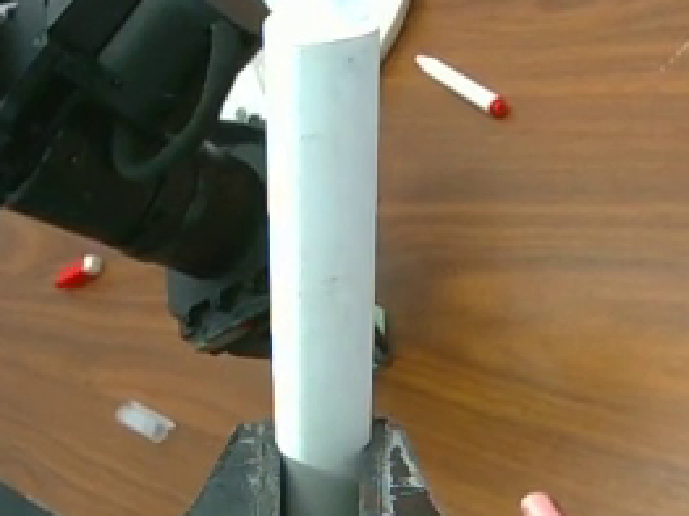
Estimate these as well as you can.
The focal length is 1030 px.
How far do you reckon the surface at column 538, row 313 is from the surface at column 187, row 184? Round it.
17 cm.
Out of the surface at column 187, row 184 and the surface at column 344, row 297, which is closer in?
The surface at column 344, row 297.
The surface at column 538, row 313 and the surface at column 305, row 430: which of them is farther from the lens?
The surface at column 538, row 313.
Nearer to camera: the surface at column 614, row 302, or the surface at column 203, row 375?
The surface at column 614, row 302.
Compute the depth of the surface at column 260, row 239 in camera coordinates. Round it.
44 cm.
